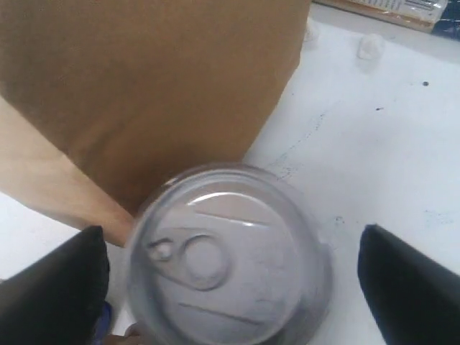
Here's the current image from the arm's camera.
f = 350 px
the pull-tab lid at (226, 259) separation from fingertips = 6mm
